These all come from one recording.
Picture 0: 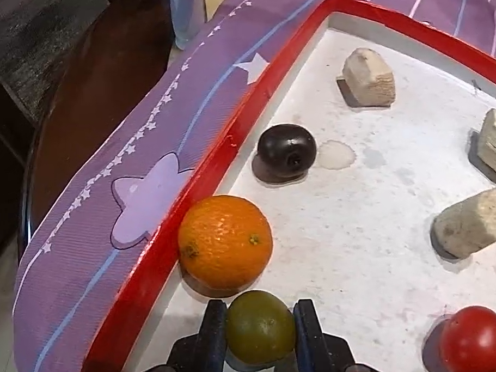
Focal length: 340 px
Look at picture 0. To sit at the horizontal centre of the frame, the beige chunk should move left.
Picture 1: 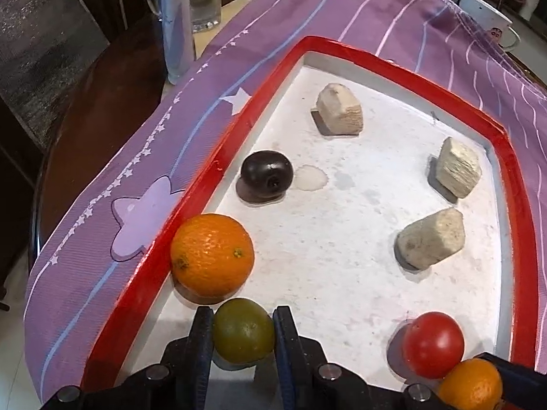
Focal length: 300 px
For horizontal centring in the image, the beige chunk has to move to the left.
